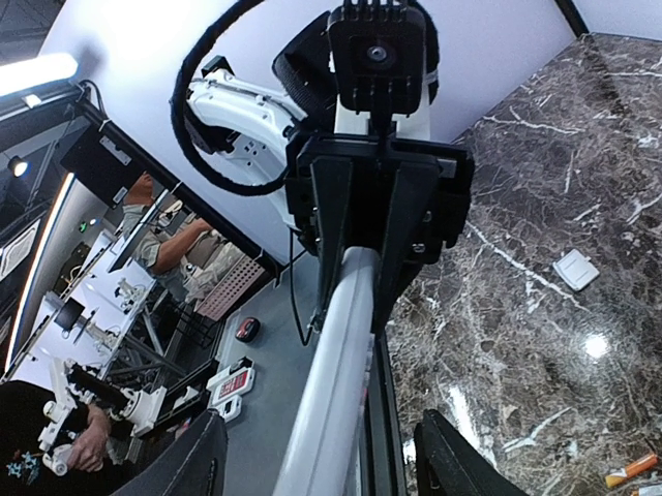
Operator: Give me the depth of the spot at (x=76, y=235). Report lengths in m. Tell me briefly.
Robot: I'd say 5.52 metres.
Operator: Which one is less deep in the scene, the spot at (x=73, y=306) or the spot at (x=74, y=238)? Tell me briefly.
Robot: That's the spot at (x=73, y=306).
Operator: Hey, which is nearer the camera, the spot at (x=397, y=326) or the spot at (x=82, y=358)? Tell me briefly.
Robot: Going with the spot at (x=397, y=326).
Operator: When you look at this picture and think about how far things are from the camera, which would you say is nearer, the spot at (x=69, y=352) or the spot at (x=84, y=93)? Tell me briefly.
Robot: That's the spot at (x=84, y=93).
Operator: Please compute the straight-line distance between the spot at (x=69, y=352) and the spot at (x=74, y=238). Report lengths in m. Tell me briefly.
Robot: The distance is about 3.74 metres.
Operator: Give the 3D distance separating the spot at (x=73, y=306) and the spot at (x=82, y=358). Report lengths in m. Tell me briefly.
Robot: Just about 0.52 metres.
